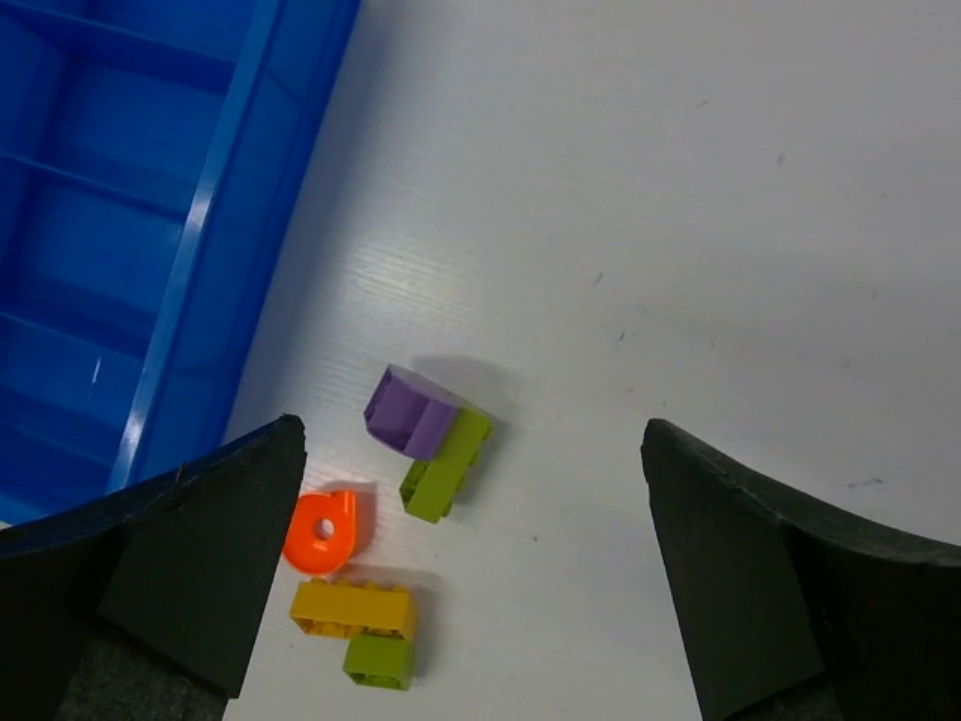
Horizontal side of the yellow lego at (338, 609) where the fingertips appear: right
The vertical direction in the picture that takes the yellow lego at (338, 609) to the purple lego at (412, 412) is up.
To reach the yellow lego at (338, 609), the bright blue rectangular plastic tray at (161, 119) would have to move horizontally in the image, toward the right.
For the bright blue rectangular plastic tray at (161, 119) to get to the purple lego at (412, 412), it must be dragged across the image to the right.
